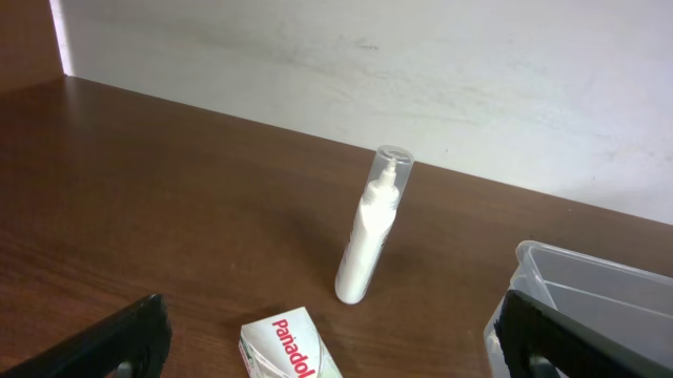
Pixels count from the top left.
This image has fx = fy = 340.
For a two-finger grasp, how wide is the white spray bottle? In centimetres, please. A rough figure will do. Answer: 3
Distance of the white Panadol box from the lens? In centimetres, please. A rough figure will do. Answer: 23
